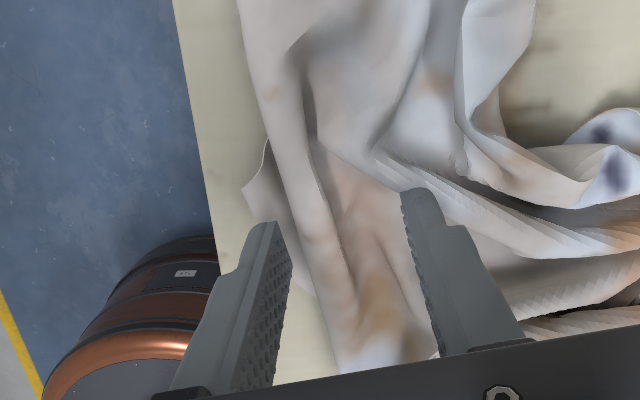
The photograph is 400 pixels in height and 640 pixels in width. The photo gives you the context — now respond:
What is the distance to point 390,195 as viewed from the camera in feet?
0.555

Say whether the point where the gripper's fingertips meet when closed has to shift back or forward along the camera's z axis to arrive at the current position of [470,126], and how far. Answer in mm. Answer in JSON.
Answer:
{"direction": "back", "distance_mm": 25}

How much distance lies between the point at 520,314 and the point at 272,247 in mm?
102

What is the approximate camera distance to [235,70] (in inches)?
6.01

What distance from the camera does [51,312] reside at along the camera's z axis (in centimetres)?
131.2

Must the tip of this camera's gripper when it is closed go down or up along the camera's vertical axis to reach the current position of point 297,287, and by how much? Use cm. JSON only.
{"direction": "down", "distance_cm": 2.8}

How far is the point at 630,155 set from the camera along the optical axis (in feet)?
0.482

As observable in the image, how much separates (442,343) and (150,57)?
1045 millimetres

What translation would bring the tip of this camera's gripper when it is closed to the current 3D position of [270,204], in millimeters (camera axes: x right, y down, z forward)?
(-26, -9, 4)

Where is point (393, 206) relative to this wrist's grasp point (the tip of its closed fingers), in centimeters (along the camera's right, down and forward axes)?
(2.1, -0.8, 1.9)

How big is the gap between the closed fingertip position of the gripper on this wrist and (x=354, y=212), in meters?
0.021

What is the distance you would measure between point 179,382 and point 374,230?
10.1 centimetres

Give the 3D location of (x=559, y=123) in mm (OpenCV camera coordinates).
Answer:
(86, -27, 155)

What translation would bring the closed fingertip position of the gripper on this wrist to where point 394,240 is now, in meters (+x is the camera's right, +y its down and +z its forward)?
(0.021, 0.005, 0.018)

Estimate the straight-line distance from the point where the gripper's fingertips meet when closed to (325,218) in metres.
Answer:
0.008

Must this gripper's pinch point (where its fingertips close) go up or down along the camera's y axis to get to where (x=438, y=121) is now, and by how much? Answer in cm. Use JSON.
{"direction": "up", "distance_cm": 3.9}

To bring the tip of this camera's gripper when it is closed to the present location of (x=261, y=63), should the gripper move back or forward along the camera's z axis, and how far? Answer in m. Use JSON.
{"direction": "back", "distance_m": 0.019}

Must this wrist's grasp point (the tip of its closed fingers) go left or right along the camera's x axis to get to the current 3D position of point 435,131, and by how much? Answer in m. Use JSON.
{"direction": "right", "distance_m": 0.034}

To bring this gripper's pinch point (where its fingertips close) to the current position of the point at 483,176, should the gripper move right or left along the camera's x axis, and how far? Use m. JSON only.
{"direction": "right", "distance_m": 0.048}

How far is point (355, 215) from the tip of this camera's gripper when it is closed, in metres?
0.022
